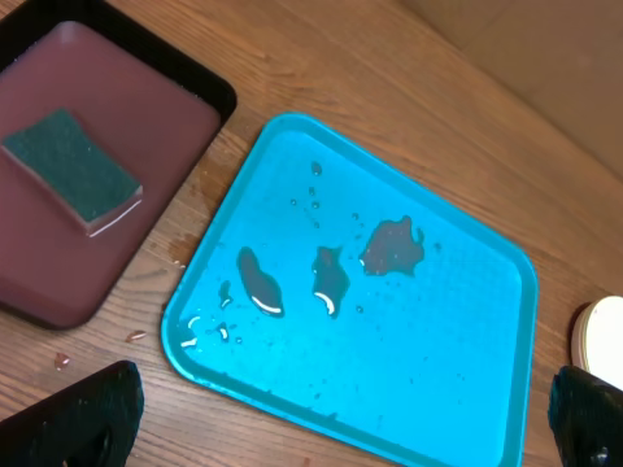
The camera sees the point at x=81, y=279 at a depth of 35.3 centimeters.
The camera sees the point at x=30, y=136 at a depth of 35.0 centimeters.
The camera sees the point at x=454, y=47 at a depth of 66.7 centimeters.
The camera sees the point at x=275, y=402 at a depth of 38.0 centimeters.
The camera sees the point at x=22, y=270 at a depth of 34.0 centimeters.
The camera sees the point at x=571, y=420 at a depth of 8.2 centimeters.
